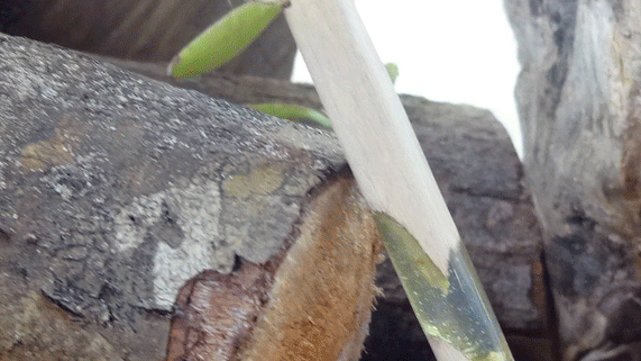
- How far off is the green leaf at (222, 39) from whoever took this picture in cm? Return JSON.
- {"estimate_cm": 14.6}
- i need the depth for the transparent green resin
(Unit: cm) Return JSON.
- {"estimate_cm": 12.2}
